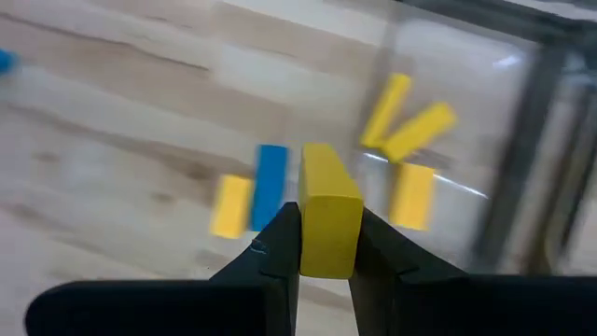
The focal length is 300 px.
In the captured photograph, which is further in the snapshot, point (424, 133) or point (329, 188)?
point (424, 133)

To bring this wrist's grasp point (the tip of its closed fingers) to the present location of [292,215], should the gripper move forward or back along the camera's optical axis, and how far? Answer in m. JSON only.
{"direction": "back", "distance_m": 0.018}

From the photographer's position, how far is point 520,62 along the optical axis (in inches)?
12.25

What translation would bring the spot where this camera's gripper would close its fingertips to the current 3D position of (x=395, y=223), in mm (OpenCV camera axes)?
(82, 36, 178)

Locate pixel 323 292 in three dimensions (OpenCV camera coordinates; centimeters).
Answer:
(2.7, 13.6, 32.6)

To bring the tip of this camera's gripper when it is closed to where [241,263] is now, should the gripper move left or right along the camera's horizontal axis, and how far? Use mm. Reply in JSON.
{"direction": "left", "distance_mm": 22}

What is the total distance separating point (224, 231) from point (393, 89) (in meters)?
0.22

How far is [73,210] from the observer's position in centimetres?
34.1

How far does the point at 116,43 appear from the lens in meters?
0.34

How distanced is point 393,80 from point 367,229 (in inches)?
9.72

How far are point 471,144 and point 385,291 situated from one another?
0.992 feet

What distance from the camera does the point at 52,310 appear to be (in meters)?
0.03

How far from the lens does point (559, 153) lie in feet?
1.01

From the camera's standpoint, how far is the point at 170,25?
33.4 cm

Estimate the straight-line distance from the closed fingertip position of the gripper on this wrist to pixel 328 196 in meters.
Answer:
0.03

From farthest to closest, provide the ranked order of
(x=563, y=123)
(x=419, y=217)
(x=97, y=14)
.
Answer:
(x=97, y=14), (x=563, y=123), (x=419, y=217)

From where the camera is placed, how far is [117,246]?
1.110 ft

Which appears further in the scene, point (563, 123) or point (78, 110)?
point (78, 110)

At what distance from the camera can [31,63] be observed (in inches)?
13.51

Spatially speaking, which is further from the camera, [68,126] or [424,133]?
[68,126]

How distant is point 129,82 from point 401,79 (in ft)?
0.96

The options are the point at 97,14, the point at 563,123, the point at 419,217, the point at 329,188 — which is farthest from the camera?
the point at 97,14

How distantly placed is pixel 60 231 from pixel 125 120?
0.15m

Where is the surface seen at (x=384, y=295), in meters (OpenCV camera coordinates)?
(0.019, 0.028, 0.066)

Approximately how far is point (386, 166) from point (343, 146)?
0.05 metres

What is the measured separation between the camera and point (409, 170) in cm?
28.7

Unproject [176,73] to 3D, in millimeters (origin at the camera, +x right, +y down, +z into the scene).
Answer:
(-134, -103, 334)
